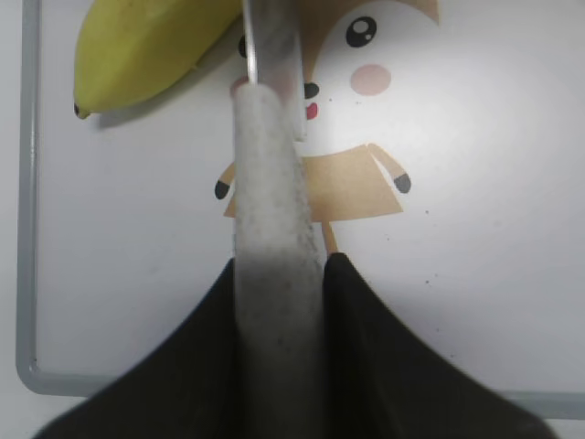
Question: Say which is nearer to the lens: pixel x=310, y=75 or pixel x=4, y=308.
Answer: pixel x=310, y=75

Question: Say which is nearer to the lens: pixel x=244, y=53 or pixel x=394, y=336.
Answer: pixel x=394, y=336

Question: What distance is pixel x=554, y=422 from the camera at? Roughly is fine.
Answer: 14 cm

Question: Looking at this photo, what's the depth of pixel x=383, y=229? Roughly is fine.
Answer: 15 cm

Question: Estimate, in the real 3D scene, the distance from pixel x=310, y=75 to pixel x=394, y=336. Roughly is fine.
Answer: 10 cm

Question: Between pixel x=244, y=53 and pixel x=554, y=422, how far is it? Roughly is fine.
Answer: 16 cm

